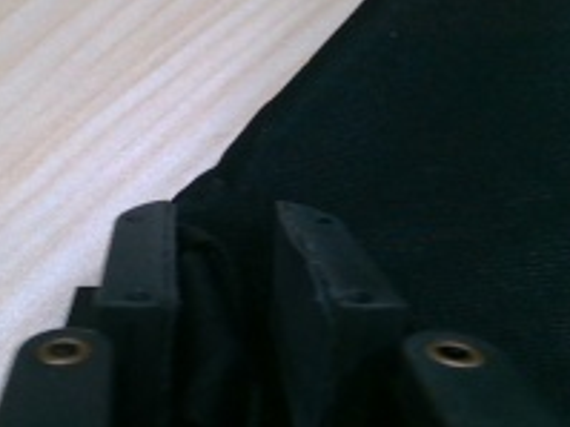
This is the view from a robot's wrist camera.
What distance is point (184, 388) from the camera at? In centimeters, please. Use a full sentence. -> The camera is separated from point (184, 388) by 8 centimeters.
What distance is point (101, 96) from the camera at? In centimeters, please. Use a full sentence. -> The camera is separated from point (101, 96) by 14 centimeters.
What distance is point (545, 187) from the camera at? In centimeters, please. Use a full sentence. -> The camera is separated from point (545, 187) by 11 centimeters.
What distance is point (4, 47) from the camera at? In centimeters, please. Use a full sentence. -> The camera is separated from point (4, 47) by 14 centimeters.
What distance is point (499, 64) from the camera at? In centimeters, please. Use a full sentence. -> The camera is separated from point (499, 64) by 14 centimeters.
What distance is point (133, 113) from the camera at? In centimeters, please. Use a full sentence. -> The camera is separated from point (133, 113) by 14 centimeters.
